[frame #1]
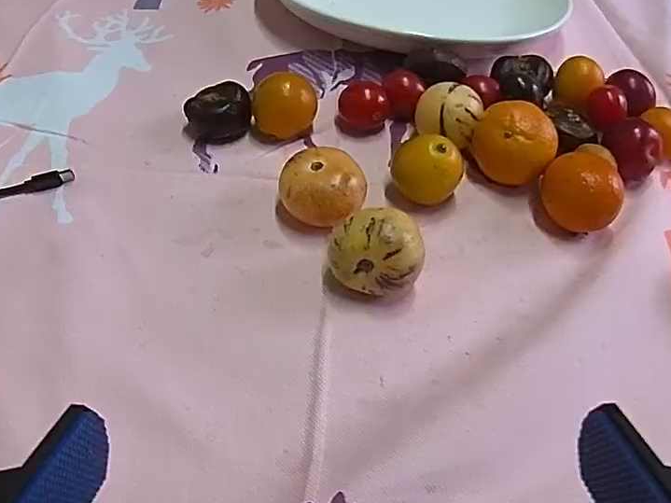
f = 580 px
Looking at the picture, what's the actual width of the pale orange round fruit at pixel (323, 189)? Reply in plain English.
43 mm wide.
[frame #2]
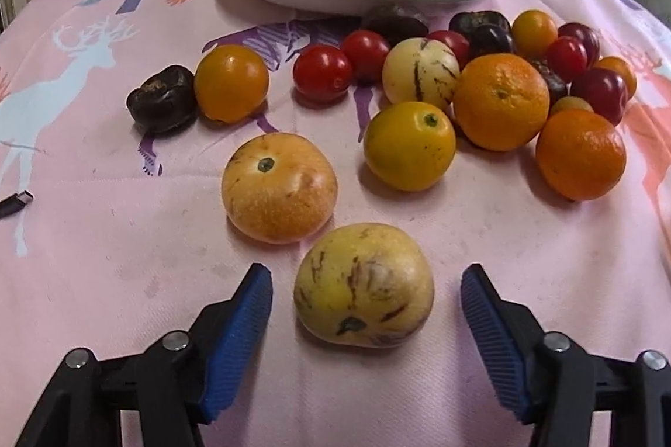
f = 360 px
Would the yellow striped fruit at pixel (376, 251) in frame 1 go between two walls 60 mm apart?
Yes.
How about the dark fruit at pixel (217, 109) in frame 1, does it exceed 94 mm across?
No.
